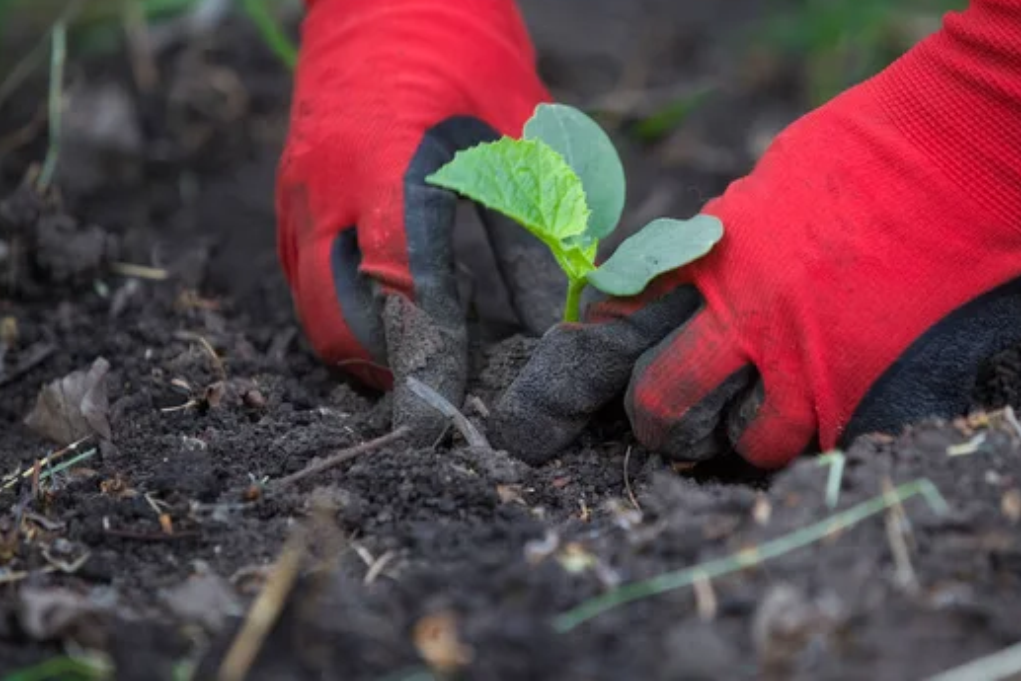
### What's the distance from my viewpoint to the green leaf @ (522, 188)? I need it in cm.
57.6

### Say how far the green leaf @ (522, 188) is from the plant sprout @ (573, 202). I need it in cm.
1.5

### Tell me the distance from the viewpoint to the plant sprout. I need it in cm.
57.8

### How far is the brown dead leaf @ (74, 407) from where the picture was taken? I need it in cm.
62.2

